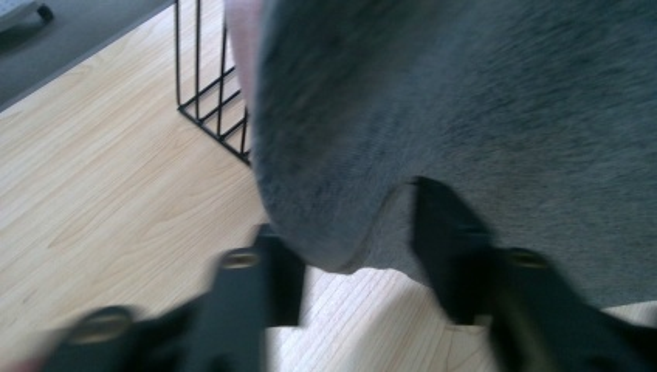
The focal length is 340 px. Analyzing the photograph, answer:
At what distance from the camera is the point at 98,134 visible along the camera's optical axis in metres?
0.322

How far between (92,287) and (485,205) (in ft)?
0.896

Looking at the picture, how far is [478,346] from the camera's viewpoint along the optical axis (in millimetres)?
214

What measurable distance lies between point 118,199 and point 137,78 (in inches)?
5.91

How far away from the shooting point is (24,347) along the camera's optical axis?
229mm

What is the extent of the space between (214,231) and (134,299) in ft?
0.239

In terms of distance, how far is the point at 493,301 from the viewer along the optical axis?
2.80 inches

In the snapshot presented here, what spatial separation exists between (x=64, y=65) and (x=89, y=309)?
4.698 ft

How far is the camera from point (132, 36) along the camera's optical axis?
0.396 m

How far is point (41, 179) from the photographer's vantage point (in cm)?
30.0

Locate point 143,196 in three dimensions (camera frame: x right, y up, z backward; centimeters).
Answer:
(-15.7, -0.9, -28.4)

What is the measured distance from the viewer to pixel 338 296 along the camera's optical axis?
234 mm

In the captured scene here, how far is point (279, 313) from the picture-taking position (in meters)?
0.087

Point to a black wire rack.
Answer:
(213, 93)

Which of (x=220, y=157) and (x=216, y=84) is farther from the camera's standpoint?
(x=216, y=84)

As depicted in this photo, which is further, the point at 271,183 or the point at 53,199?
the point at 53,199

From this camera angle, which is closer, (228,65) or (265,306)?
(265,306)

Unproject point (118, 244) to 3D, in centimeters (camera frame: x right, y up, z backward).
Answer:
(-16.5, -4.7, -26.3)
